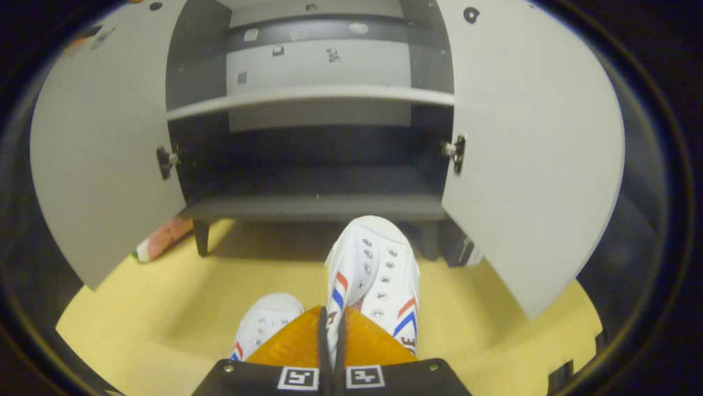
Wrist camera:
> So how far is the spot at [464, 311] from the spot at [282, 236]? [cm] Reply in plain English.
approx 38.8 centimetres
> So how far is the spot at [169, 114] from the spot at [203, 96]? [cm] Reply in plain English.
approx 16.5 centimetres
> So how far is the spot at [321, 285] from the spot at [209, 79]? [cm] Reply in plain English.
approx 57.7 centimetres
> Does the spot at [209, 79] lie beyond 90 centimetres of the camera? (Y/N)
N
> Of the spot at [169, 114] and the spot at [282, 236], which lies nearer to the camera? Reply in plain English.
Looks like the spot at [169, 114].
> Please report the distance between the lens and the spot at [203, 96]. [cm] Reply in plain English.
38.9 centimetres from the camera.
> Estimate depth: the spot at [464, 311]. [cm] Reply in plain English.
Estimated at 26.9 centimetres.
> Checking: how far is the spot at [321, 285] from my camera right now? [cm] Reply in plain English.
Its depth is about 32.9 centimetres.
